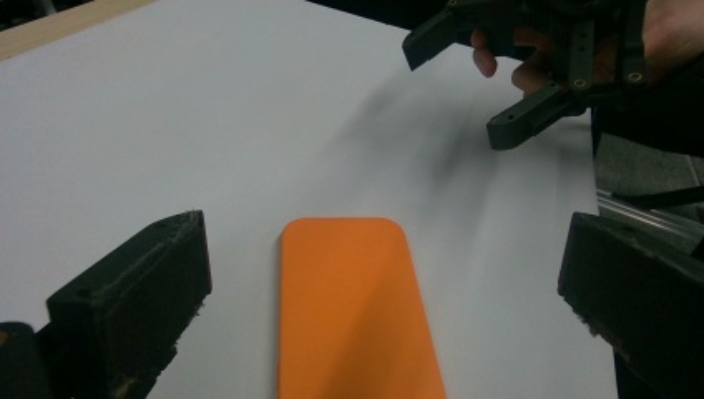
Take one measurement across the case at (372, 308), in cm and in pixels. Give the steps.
Actual span ≈ 7.5 cm
Endpoints: (279, 308), (424, 308)
Span in pixels = 424 - 279 = 145 px
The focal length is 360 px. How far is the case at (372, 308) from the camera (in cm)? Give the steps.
Distance = focal length * actual span / span in pixels = 360 * 7.5 / 145 = 18.6 cm
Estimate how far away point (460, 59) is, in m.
0.410
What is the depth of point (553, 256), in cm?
24.0
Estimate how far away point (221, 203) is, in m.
0.234
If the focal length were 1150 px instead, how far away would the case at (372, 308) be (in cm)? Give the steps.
Distance = focal length * actual span / span in pixels = 1150 * 7.5 / 145 = 59.5 cm
